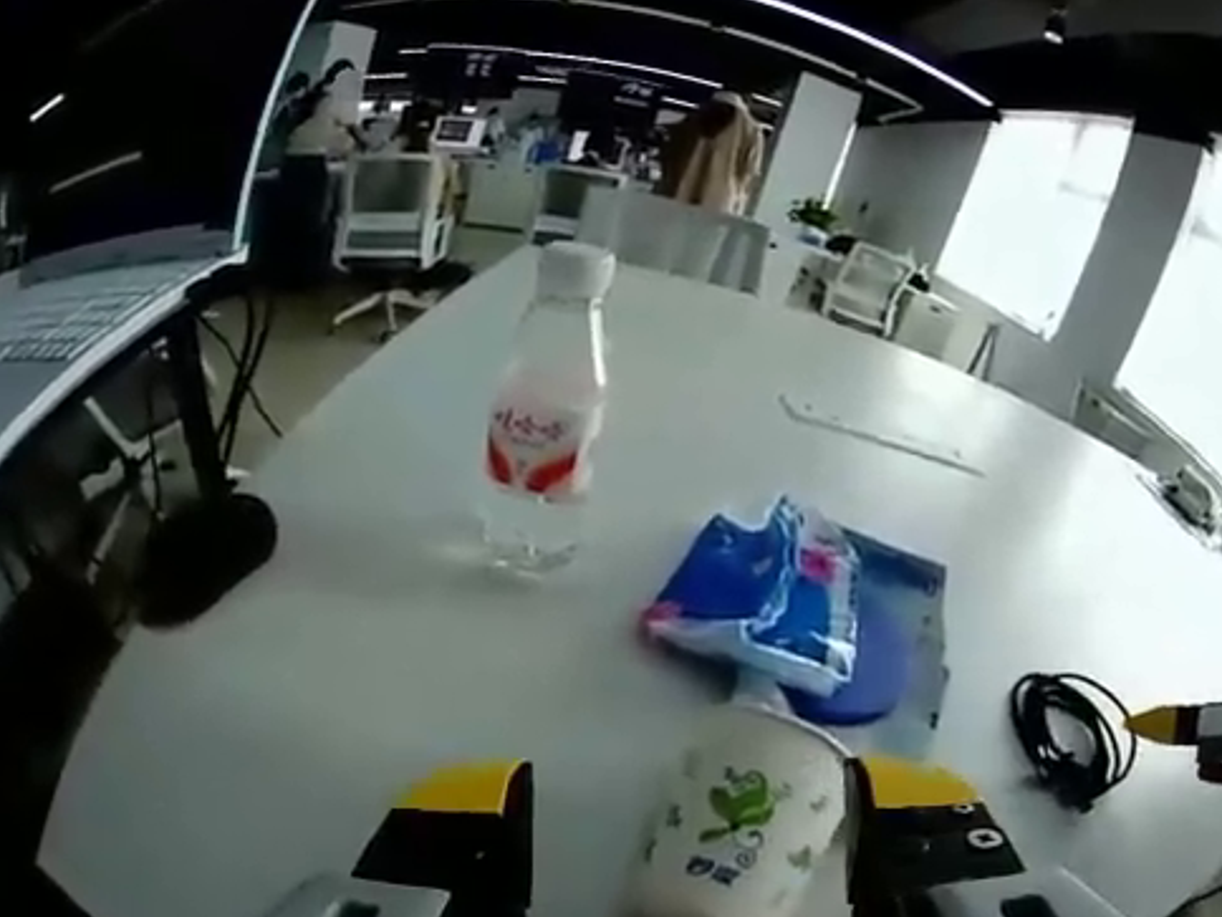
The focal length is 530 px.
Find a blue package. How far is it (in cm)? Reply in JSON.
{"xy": [761, 599], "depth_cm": 27.1}
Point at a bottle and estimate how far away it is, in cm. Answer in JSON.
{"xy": [554, 382], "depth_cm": 21.4}
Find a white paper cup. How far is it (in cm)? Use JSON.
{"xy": [756, 802], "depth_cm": 15.9}
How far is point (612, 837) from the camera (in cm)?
18.9
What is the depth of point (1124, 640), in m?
0.42
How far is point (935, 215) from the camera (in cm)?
392.0
